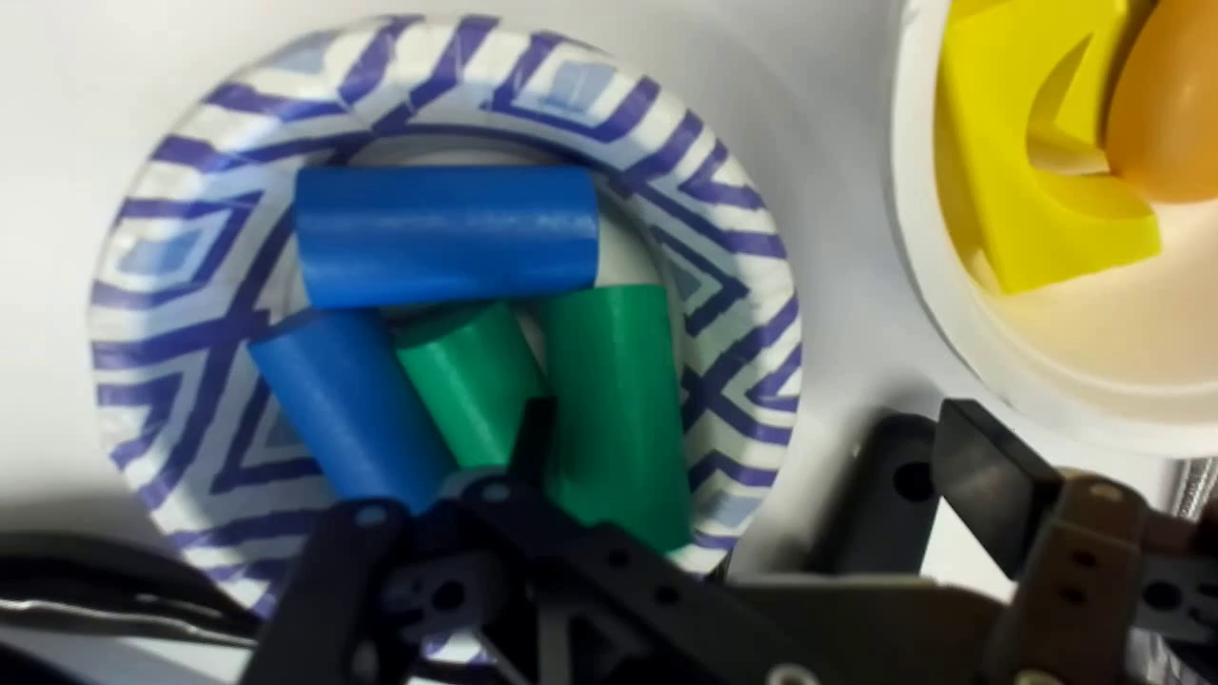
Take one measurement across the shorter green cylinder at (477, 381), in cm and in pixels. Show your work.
Real size ≈ 2.7 cm
Endpoints: (427, 408), (532, 353)
Size in the image = √((532 - 427)² + (408 - 353)²) = 119 px
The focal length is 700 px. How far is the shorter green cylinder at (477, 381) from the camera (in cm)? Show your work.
Distance from the camera = focal length × real size / size in the image = 700 × 2.7 / 119 = 15.9 cm
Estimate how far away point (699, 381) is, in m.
0.172
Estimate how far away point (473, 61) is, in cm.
12.3
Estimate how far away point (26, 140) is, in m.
0.160
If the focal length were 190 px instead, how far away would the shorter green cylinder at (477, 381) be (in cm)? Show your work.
Distance from the camera = focal length × real size / size in the image = 190 × 2.7 / 119 = 4.3 cm
